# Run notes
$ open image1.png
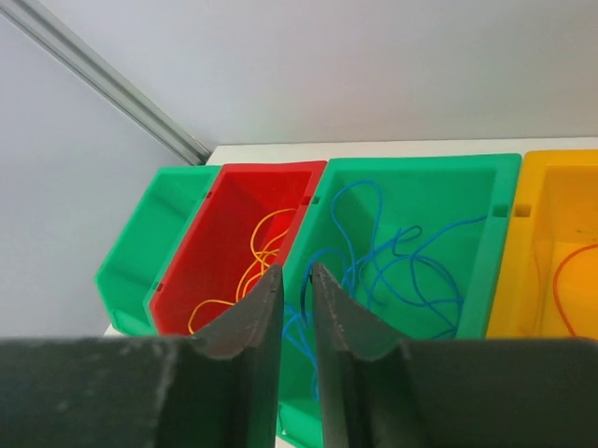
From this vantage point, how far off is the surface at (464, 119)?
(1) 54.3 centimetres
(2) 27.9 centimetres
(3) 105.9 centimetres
2
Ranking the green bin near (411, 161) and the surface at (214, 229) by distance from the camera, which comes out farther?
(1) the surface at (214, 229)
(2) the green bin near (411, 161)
1
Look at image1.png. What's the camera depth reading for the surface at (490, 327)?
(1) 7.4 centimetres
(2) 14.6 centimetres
2
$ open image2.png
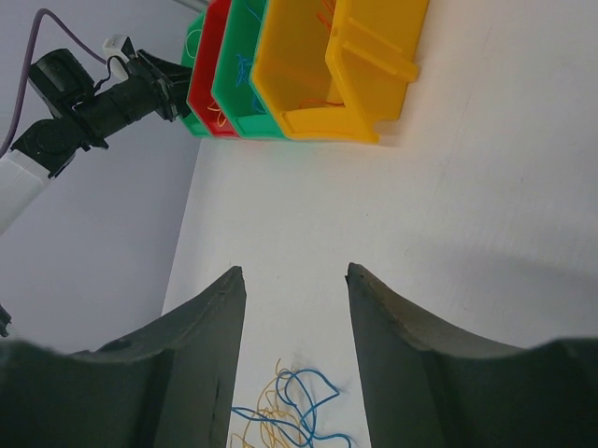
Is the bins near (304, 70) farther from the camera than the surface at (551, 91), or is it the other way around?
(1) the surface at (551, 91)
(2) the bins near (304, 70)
2
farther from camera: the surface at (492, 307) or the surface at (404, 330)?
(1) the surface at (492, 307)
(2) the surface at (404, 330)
1
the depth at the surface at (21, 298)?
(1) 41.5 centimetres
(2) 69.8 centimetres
2
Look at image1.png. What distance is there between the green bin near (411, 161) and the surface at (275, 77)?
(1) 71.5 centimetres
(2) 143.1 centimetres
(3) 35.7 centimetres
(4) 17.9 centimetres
4
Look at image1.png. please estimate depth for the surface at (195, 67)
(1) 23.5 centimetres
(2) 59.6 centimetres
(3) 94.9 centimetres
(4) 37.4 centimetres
4
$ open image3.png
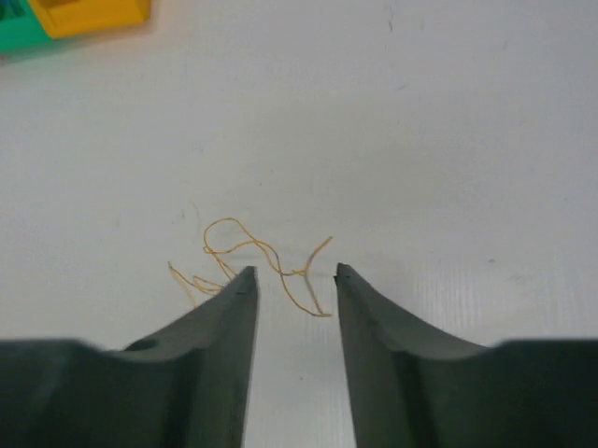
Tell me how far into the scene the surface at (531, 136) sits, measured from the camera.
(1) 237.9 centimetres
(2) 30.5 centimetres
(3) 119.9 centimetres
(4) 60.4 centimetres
2
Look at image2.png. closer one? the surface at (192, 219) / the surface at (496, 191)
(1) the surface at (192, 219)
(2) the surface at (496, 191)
2
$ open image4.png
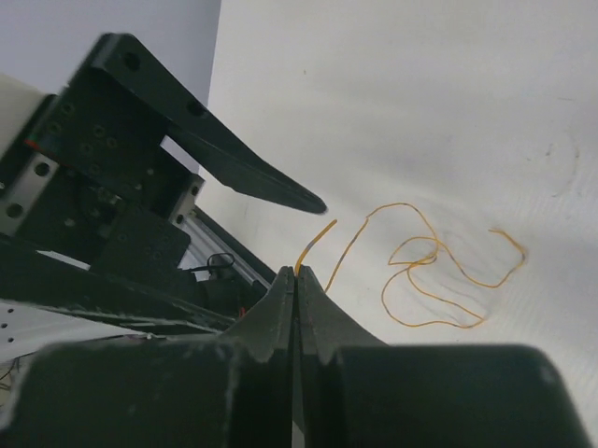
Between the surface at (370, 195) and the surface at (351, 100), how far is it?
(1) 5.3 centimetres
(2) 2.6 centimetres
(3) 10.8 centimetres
3
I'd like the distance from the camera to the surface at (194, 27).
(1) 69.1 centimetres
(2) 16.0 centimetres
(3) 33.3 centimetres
1
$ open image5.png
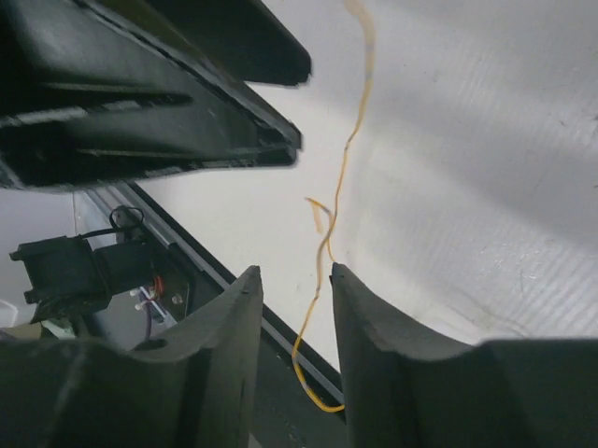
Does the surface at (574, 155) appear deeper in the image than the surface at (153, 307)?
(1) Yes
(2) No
2
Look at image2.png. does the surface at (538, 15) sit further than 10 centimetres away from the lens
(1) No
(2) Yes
2
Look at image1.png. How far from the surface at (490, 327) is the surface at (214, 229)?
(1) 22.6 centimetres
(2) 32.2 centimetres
1
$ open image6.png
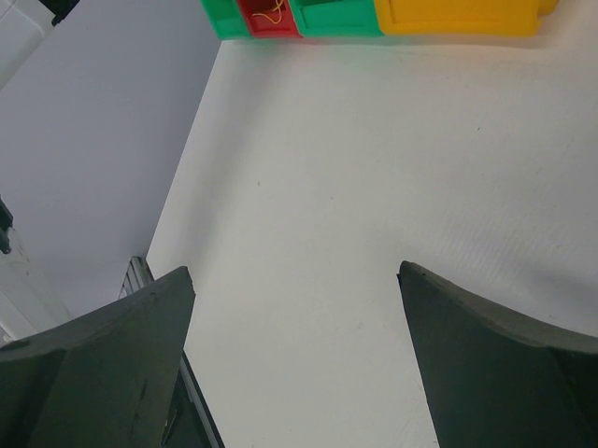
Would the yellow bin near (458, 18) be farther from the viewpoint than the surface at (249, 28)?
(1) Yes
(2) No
2
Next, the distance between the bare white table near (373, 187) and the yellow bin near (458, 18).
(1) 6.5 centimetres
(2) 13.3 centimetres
2
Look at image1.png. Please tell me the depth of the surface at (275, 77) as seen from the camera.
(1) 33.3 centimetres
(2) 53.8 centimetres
1
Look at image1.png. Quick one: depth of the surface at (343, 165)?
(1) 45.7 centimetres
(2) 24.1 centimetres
2
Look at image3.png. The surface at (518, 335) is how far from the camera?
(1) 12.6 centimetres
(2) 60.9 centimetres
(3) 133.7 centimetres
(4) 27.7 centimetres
4
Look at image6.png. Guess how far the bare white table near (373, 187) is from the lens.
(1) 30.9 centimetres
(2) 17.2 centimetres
1
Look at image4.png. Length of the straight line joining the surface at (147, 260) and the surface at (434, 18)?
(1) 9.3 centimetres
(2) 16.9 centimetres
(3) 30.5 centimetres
3
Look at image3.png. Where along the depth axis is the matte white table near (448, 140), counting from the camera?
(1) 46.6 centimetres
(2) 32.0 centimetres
2
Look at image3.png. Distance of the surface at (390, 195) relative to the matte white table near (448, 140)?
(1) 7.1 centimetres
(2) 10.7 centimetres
1
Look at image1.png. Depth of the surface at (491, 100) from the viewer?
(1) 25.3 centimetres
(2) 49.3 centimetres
1
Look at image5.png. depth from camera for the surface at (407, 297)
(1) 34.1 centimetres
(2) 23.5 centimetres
2
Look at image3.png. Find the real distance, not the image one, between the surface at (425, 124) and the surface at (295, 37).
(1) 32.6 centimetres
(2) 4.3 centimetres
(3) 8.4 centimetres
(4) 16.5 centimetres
4
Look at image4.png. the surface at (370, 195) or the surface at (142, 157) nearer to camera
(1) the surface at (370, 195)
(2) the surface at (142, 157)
2
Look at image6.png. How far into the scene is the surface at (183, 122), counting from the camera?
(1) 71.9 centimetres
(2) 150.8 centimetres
1
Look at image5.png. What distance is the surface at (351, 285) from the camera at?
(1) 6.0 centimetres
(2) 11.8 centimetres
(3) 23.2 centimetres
2
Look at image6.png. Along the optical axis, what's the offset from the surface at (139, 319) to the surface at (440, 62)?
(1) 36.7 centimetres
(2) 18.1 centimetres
2
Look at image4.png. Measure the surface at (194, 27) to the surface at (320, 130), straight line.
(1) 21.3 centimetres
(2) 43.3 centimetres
2
